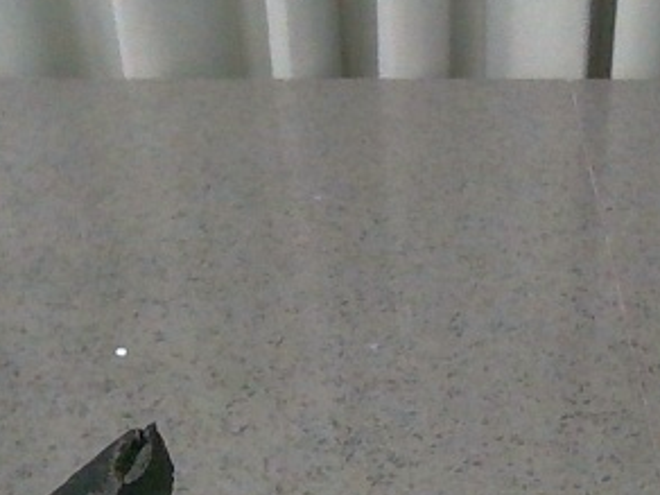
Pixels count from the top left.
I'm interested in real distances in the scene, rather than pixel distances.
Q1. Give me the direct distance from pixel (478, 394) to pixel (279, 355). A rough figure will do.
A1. Roughly 9 cm.

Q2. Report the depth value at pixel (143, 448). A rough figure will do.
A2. Roughly 9 cm.

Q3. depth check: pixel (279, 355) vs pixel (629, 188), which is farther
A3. Pixel (629, 188).

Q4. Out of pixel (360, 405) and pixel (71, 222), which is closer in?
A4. Pixel (360, 405).

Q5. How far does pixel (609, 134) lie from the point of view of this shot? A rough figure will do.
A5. Roughly 58 cm.

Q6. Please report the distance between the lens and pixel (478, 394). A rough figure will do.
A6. Roughly 36 cm.

